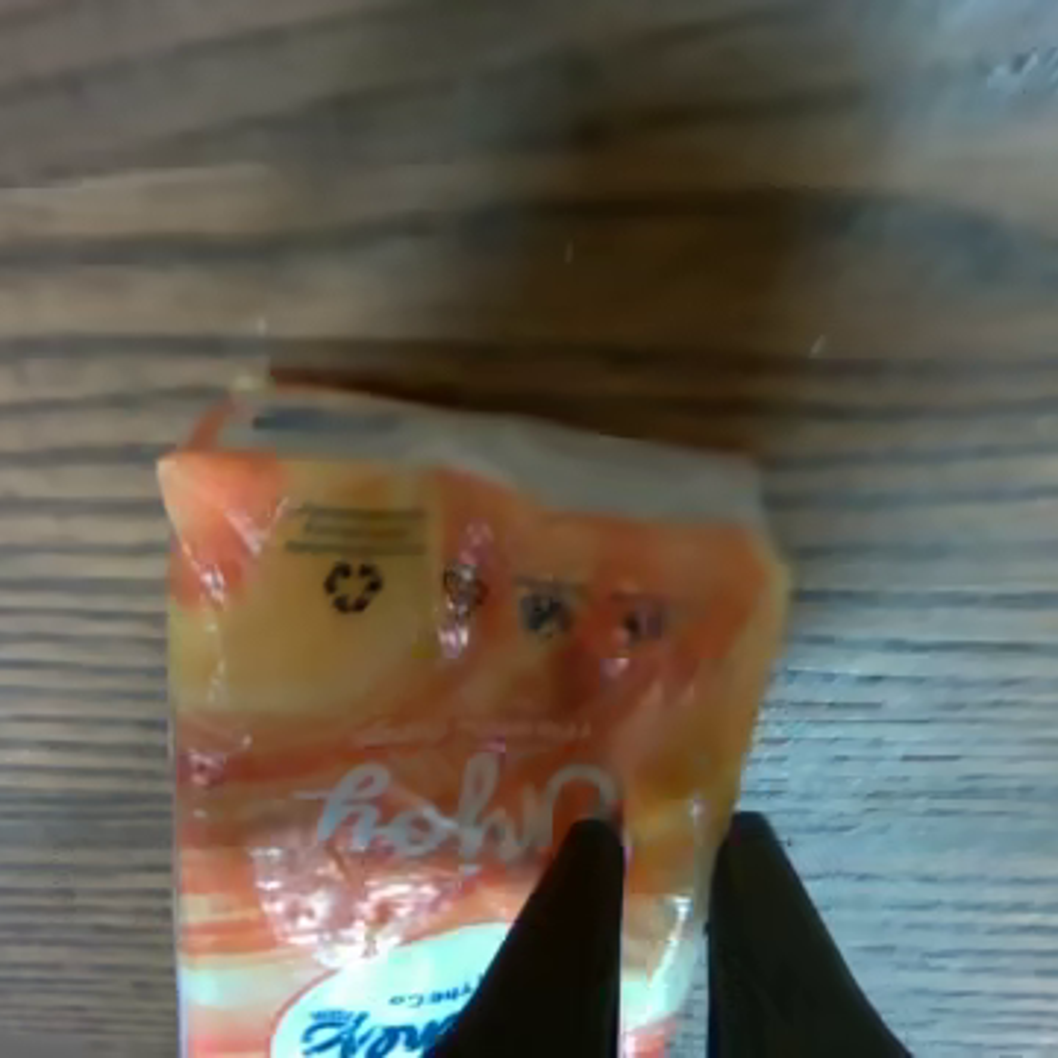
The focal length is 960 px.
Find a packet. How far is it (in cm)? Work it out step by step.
Pixel: (480, 589)
Endpoints: (174, 721), (753, 721)
Size in the image = 753 − 174 = 579 px
Real size ≈ 5.9 cm
Distance = focal length × real size ÷ size in the image = 960 × 5.9 ÷ 579 = 9.8 cm
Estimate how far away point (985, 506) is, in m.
0.098
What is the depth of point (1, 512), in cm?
10.9
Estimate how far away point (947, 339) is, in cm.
9.2
